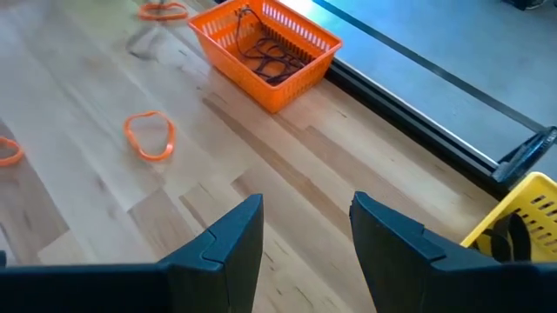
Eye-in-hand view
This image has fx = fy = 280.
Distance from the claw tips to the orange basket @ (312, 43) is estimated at 11 inches.
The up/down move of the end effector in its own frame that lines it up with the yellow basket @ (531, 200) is 3 inches down.
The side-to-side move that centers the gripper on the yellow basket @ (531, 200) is 8 inches right.
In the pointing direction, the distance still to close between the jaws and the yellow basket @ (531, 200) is 5 inches.
